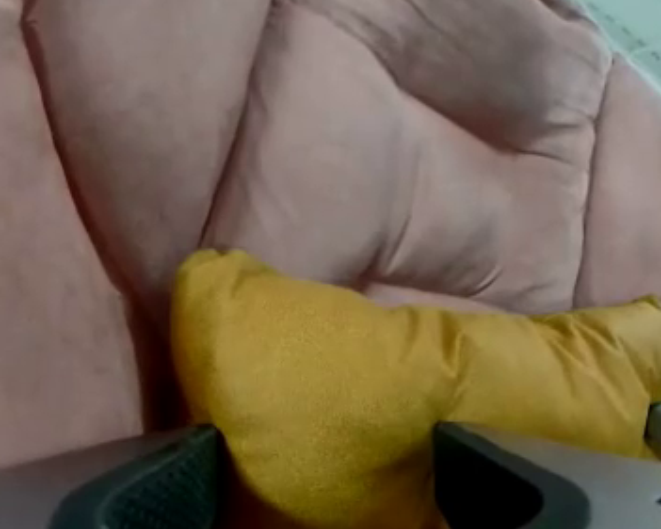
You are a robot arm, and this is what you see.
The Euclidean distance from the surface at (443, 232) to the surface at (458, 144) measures 0.075 meters.
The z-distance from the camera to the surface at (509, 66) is 0.181 meters.
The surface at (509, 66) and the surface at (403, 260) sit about 0.179 meters from each other.
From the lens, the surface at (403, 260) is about 0.212 meters away.
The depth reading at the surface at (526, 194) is 0.226 meters.
